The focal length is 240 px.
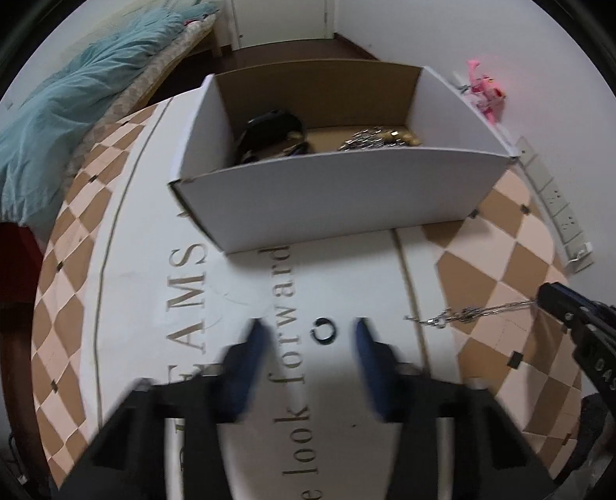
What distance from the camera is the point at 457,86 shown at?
2.029 ft

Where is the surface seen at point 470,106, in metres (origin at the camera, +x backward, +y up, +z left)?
(-0.117, 0.103, -0.113)

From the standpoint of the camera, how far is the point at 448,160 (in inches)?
3.83

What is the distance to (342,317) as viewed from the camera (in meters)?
0.130

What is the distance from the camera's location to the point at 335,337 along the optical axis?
0.125m

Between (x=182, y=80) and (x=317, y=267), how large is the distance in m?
1.964

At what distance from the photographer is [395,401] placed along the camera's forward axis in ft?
0.216

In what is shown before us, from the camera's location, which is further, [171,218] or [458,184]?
[171,218]

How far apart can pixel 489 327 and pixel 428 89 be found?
0.193m

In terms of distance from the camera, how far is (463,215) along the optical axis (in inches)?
5.96

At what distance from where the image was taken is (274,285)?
0.140 meters

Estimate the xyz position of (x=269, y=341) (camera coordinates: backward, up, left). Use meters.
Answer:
(-0.125, -0.051, 0.022)

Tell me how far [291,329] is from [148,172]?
0.669ft

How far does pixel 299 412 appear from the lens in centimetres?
10.7

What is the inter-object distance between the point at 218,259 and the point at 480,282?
7.06 inches

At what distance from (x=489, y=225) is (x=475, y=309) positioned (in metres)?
0.077

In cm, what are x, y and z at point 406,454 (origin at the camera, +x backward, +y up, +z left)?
(-4.1, -5.2, -2.5)

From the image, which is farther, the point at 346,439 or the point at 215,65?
the point at 215,65

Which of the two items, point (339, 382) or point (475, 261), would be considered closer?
point (339, 382)

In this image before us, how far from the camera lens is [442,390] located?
0.063 metres

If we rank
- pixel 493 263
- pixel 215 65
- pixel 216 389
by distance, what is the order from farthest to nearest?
1. pixel 215 65
2. pixel 493 263
3. pixel 216 389

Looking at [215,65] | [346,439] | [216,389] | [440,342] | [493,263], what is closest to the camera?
[216,389]

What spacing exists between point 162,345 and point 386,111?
26.1 centimetres
